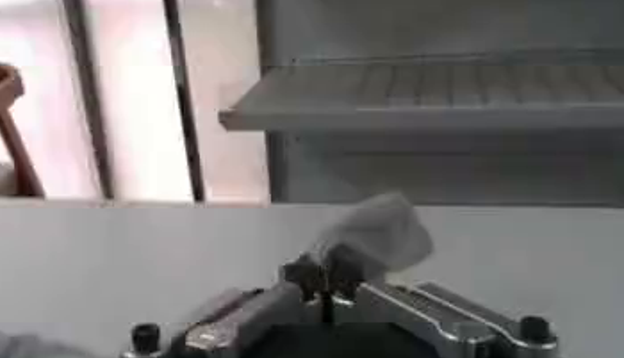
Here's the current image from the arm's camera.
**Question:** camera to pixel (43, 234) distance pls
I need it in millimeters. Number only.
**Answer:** 526

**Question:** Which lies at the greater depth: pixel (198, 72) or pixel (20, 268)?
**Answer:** pixel (198, 72)

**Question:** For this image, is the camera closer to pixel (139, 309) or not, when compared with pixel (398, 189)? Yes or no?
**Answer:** yes

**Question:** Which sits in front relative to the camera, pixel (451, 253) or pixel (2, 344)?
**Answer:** pixel (2, 344)

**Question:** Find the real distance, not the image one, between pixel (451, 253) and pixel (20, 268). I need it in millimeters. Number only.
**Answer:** 338

